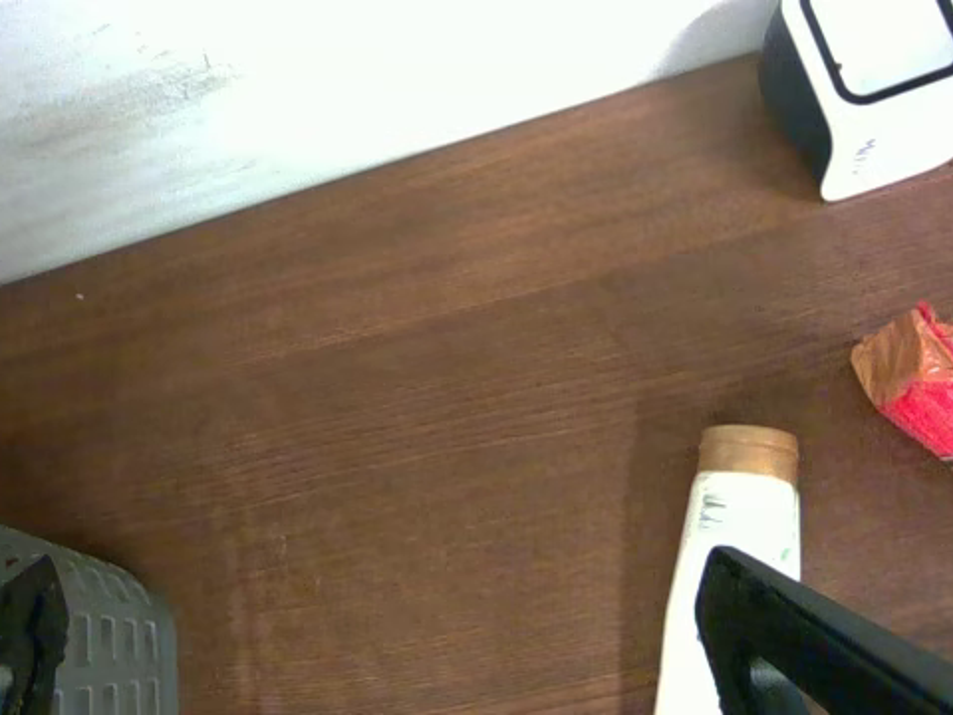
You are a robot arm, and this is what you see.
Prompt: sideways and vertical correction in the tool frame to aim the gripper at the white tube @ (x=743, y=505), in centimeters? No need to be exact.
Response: 19 cm to the right / 14 cm down

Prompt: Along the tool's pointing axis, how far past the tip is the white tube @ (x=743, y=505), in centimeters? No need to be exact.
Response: 19 cm

